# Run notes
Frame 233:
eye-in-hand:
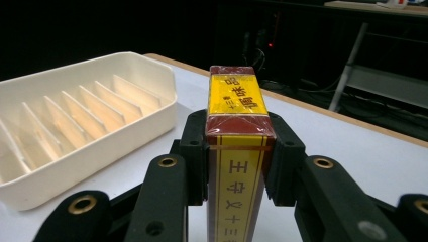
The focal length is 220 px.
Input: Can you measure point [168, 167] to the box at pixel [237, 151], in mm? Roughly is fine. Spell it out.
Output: Twenty-seven millimetres
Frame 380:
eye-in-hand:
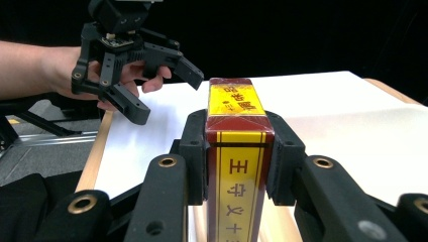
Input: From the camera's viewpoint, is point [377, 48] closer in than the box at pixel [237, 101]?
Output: No
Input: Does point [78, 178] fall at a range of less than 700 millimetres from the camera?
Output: Yes
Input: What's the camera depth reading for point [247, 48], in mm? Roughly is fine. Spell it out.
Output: One thousand two millimetres
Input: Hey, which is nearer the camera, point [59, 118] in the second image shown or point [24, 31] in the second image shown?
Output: Point [24, 31] in the second image shown
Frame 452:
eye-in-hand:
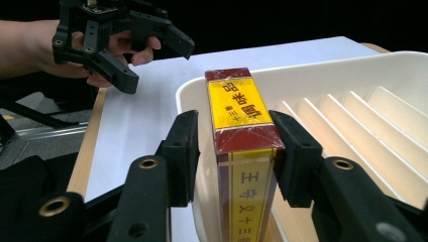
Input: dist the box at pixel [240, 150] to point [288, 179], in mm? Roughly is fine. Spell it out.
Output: Twenty-one millimetres
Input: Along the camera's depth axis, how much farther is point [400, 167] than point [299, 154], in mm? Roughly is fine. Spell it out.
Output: Sixty-nine millimetres
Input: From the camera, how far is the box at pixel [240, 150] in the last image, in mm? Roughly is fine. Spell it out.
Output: Seventy-nine millimetres
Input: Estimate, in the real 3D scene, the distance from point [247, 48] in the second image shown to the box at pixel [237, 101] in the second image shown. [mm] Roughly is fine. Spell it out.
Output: Nine hundred sixty-six millimetres
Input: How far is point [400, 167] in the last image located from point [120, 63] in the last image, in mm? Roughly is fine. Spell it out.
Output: Two hundred twenty-nine millimetres
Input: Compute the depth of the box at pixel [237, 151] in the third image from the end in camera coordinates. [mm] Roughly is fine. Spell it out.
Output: Eighty-two millimetres
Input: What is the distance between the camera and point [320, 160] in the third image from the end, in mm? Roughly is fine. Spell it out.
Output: Seventy-one millimetres
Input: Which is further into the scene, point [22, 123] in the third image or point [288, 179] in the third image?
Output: Point [22, 123] in the third image
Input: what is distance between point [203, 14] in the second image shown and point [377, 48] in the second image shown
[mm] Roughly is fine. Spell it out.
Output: Nine hundred forty-three millimetres
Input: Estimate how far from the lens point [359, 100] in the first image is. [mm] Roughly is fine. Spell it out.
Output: One thousand seven hundred seventy-five millimetres
